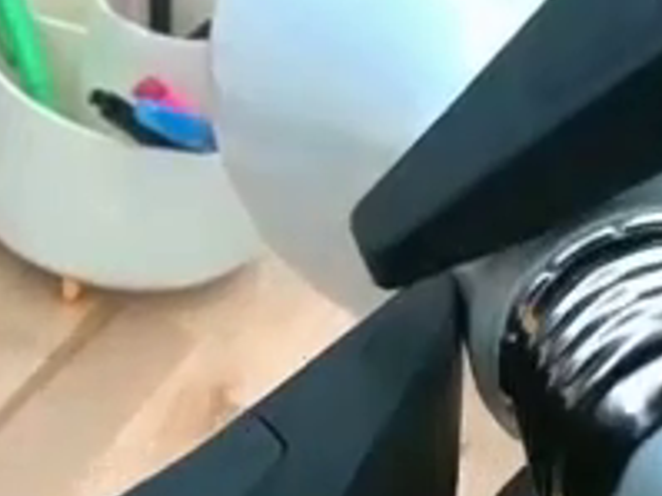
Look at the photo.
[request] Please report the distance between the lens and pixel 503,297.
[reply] 9.4 centimeters.
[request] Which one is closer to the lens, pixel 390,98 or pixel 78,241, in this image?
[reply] Pixel 390,98.
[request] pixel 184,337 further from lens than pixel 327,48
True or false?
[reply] True.
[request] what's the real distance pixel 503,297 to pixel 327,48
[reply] 4.2 centimeters.
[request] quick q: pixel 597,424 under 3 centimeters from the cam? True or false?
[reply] False.
